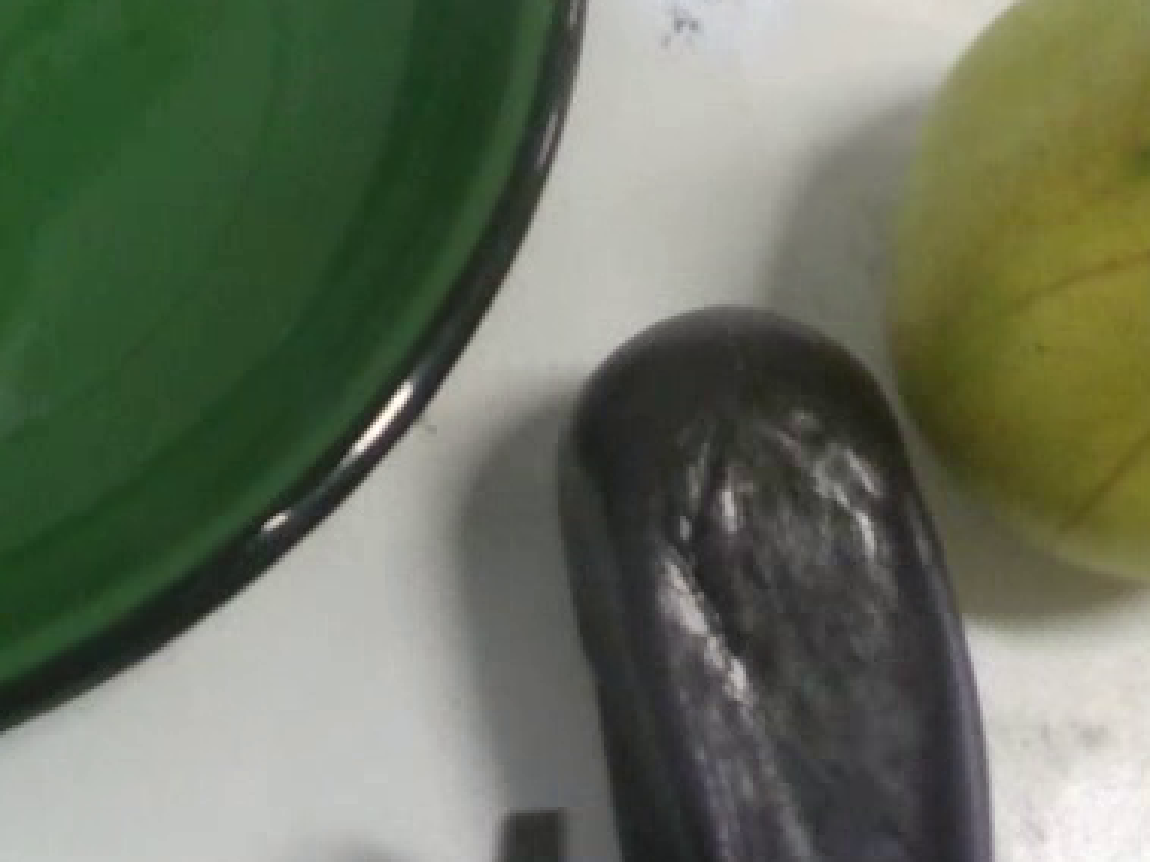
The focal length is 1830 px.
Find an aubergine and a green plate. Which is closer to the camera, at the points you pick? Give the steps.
Aubergine: at (772, 632), depth ≈ 20.0 cm
Green plate: at (62, 192), depth ≈ 23.2 cm
Depths: 20.0 < 23.2
Closer: aubergine
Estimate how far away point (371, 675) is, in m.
0.226
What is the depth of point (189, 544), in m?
0.198
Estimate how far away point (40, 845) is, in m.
0.216
